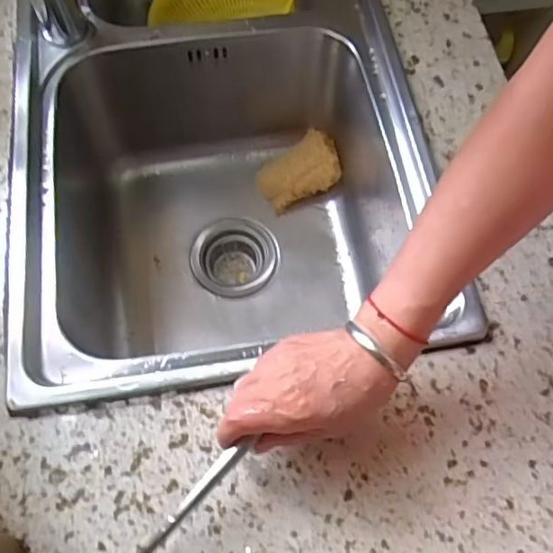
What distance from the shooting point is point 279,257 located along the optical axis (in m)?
0.741

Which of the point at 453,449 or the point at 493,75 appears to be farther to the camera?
the point at 493,75

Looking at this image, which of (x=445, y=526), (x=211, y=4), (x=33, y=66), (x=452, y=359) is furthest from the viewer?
(x=211, y=4)

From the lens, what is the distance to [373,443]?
459 mm

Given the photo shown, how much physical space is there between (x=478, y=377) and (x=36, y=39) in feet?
1.870

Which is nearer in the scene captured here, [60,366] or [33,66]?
[60,366]

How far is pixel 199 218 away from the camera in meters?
0.784

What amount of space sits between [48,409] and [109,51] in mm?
385

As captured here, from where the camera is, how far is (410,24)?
640mm

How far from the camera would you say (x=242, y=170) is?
79.5cm

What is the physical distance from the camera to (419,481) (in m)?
0.447

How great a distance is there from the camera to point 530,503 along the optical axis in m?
0.444

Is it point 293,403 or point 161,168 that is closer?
point 293,403

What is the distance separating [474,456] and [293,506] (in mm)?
147

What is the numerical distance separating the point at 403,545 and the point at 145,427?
8.44 inches

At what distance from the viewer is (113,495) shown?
44.0 cm

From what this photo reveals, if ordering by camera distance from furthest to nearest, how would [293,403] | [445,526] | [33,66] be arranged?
[33,66]
[445,526]
[293,403]

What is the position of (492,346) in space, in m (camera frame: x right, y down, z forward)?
(0.183, 0.059, 0.491)

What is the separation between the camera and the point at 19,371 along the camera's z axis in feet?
1.529

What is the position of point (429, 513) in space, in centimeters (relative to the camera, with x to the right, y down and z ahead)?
(11.5, 17.8, 43.8)

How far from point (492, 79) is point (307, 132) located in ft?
0.819

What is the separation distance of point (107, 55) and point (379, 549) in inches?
21.63

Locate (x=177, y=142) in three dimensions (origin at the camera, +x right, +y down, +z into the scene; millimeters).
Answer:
(-132, -179, 768)
